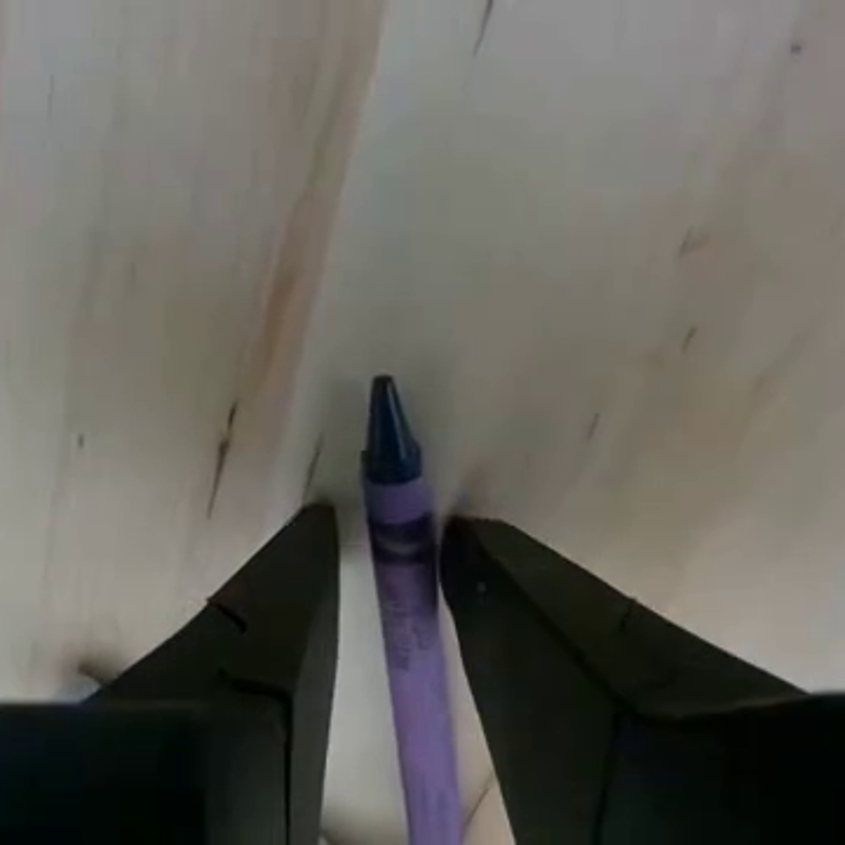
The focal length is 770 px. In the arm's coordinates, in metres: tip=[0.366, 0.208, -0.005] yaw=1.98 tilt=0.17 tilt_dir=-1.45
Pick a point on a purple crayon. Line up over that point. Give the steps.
Purple crayon: pixel (404, 590)
Spot straight below the gripper: (414, 546)
Offset right in the image ≈ -0.001 m
Offset up in the image ≈ -0.002 m
Image right, in the arm's axes = (cos(yaw), sin(yaw)) = (cos(1.98), sin(1.98)) = (-0.398, 0.917)
Image up, in the arm's axes = (-sin(yaw), cos(yaw)) = (-0.917, -0.398)
Move = offset right * image right + offset up * image up = -0.001 * (-0.398, 0.917) + (-0.002) * (-0.917, -0.398) = (0.002, 0.000) m
Goal = tip + move = (0.366, 0.208) + (0.002, 0.000) = (0.368, 0.208) m
Length of the move = sqrt(0.002^2 + 0.000^2) = 0.002 m
Already lined up (within 0.02 m)? 0.002 < 0.02, so yes
